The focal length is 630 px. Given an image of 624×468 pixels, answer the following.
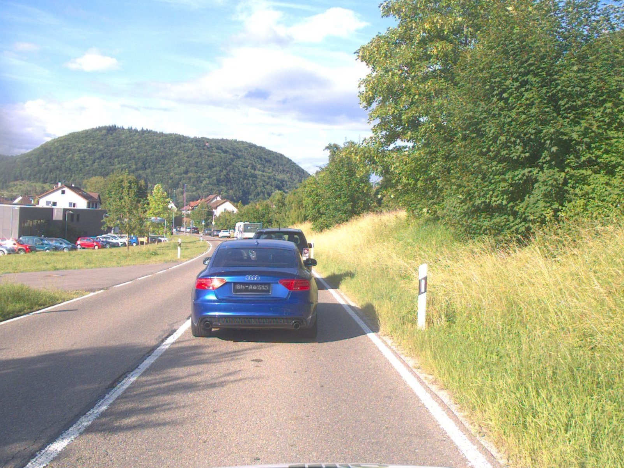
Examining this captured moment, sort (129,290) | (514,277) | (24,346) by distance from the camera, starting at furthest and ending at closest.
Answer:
(129,290), (514,277), (24,346)

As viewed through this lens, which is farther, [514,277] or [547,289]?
[514,277]

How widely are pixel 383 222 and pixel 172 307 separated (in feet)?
108

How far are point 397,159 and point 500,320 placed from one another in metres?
14.8

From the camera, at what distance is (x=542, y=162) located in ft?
57.1

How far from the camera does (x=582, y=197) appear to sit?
620 inches

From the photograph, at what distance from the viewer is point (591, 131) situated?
16.5 metres

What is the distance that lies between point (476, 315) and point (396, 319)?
144 centimetres

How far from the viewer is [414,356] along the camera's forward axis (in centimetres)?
803

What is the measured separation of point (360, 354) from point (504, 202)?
1037cm

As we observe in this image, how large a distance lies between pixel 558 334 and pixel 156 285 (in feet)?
40.0

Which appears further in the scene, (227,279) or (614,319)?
(227,279)

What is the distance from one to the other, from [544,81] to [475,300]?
8.51 meters

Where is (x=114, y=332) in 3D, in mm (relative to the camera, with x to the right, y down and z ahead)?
(-2938, 1399, 9335)

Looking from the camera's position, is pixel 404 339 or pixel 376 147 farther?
pixel 376 147

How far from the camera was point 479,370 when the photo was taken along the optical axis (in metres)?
6.47

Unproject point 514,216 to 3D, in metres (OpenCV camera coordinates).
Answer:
(5.64, -0.46, 17.59)

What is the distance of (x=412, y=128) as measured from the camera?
26.1 meters

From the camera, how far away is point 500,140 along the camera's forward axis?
54.4 feet

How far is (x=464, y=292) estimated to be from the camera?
38.8ft

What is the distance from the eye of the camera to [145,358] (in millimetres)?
7595

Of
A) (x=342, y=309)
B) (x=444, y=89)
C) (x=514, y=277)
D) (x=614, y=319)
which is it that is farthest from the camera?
(x=444, y=89)

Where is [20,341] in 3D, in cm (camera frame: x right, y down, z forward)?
(-391, 138, 842)
